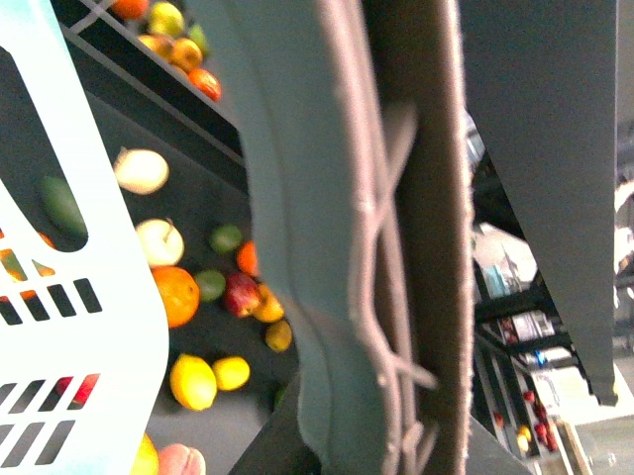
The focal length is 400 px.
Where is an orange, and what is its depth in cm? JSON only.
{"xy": [179, 291], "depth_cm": 58.9}
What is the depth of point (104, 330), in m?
0.23
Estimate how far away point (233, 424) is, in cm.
6.4
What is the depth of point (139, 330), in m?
0.23
